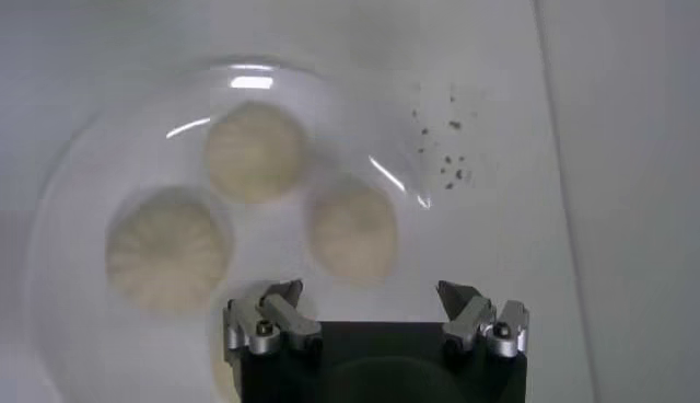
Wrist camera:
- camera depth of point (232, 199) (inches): 11.6
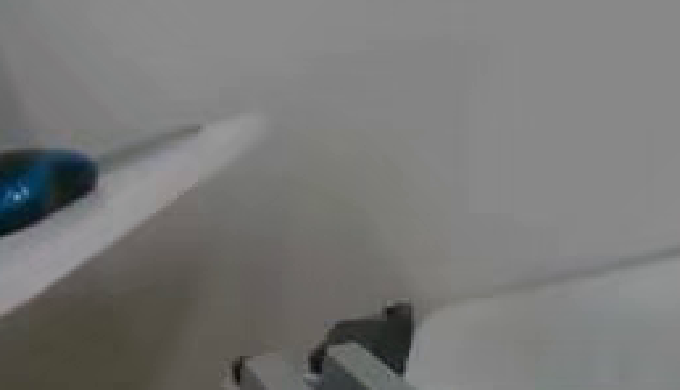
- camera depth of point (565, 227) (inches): 28.0
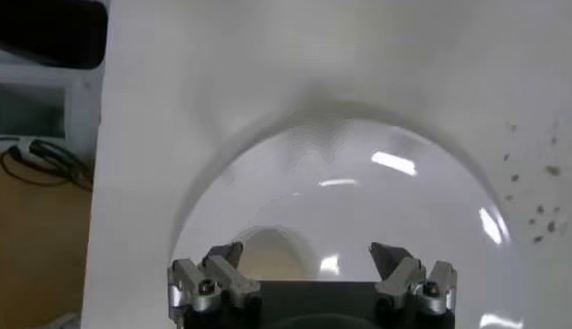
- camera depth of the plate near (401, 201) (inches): 12.6
